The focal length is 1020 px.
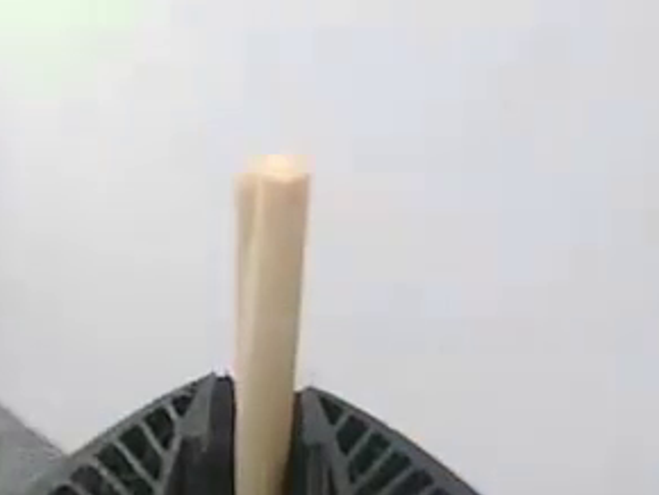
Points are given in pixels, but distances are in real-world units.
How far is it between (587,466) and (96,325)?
25.6 centimetres

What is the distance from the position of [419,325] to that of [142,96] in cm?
16.7

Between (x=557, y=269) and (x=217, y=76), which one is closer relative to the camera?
(x=557, y=269)

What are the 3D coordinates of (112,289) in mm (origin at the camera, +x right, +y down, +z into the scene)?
(-109, 21, 518)

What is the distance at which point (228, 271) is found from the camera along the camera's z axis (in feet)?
1.574

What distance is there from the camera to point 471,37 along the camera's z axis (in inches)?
15.35

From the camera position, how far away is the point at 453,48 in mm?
395

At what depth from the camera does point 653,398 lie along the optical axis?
1.301 ft

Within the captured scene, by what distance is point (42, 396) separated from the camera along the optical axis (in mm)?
565

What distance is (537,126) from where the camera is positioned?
387mm

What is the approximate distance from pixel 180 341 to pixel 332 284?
0.096m

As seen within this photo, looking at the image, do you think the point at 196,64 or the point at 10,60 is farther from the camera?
the point at 10,60

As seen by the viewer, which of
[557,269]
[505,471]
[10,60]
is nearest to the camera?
[557,269]

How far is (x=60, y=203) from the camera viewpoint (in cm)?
51.9

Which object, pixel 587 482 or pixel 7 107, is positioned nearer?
pixel 587 482

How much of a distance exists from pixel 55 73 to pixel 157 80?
6.2 cm

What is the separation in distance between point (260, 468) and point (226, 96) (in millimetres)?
343

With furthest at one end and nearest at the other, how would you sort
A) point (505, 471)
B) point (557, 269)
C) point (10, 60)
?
point (10, 60) > point (505, 471) > point (557, 269)

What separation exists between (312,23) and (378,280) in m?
0.113

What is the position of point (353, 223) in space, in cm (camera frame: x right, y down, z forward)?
(1.0, -1.0, 44.0)

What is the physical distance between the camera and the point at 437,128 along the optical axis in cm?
40.8

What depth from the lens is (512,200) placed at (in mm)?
401

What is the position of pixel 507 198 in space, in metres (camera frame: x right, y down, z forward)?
(0.070, -0.019, 0.401)
